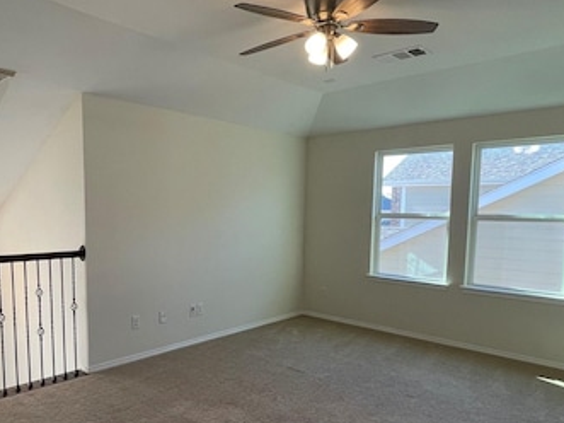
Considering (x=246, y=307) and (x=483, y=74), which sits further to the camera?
(x=246, y=307)

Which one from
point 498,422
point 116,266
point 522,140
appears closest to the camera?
point 498,422

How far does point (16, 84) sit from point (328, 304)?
4.45m

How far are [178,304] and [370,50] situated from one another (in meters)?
3.03

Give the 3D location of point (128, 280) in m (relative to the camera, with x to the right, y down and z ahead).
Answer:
(-1.52, 0.69, 4.21)

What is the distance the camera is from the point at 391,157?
5.78m

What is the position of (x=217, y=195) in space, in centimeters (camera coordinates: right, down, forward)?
(-77, -16, 512)

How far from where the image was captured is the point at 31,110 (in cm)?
387

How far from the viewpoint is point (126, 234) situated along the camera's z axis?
4.20 metres

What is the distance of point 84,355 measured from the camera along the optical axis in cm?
389

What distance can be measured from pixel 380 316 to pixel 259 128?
2760 millimetres

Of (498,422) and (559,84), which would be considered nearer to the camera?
(498,422)

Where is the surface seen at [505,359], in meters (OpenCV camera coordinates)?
(2.23, 1.53, 4.70)

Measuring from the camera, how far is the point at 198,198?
4.90m

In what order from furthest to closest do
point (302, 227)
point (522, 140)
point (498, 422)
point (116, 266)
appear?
point (302, 227) > point (522, 140) > point (116, 266) > point (498, 422)

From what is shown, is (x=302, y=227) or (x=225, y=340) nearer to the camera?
(x=225, y=340)

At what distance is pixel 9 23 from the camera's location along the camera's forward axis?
2887 mm

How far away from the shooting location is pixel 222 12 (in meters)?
3.07

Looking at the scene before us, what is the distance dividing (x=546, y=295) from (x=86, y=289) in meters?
4.39

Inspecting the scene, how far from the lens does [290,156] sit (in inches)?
241

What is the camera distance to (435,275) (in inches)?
210

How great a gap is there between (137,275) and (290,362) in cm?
175

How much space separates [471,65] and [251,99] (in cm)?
207
